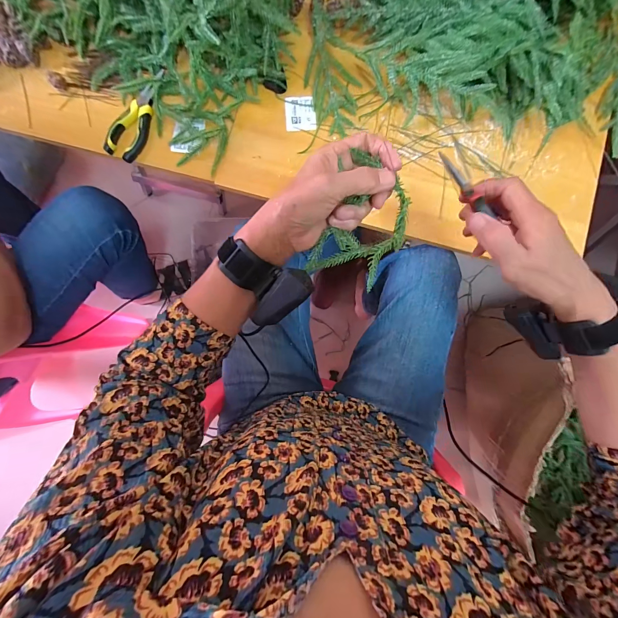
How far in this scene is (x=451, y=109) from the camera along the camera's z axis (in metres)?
0.469

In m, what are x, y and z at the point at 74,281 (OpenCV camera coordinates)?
(-0.426, -0.050, 0.531)

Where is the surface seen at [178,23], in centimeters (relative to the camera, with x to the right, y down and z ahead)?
(-18.8, -41.1, 42.2)

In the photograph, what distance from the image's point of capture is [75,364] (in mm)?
782

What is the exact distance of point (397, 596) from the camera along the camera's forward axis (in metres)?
0.166

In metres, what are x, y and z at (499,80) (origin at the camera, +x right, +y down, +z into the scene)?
(0.292, -0.349, 0.448)

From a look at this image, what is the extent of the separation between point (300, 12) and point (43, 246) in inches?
22.73

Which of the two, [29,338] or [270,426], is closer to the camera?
[270,426]

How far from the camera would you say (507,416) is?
22.54 inches

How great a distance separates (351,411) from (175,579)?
32.2 cm

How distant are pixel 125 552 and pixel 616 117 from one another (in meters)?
0.808

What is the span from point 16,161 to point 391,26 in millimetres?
980

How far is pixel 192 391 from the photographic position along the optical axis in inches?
12.29

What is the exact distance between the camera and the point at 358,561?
0.180m

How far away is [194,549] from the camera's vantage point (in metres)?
0.169

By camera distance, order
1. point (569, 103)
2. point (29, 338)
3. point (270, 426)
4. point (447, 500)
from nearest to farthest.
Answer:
point (447, 500) → point (270, 426) → point (569, 103) → point (29, 338)

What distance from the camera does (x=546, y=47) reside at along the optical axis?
1.361ft

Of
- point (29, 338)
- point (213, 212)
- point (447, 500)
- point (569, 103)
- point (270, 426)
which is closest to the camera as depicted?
point (447, 500)

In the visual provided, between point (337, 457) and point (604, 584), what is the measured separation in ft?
0.672

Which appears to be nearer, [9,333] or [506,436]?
[9,333]

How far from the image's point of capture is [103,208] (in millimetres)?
516

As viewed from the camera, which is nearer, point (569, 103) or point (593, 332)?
point (593, 332)

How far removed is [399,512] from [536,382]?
462 millimetres
